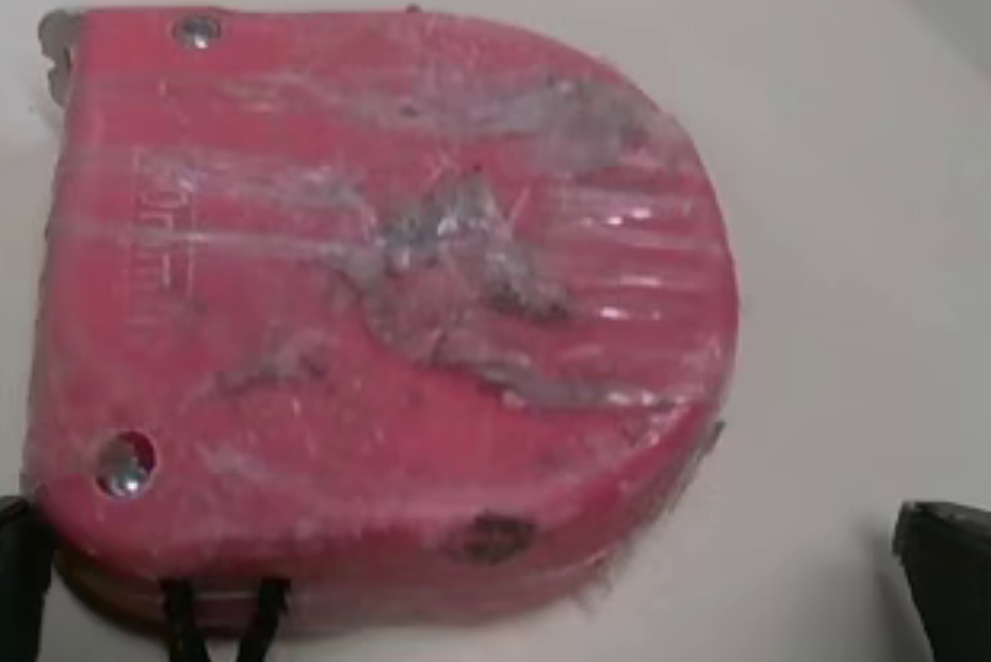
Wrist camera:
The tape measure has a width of 5 cm.
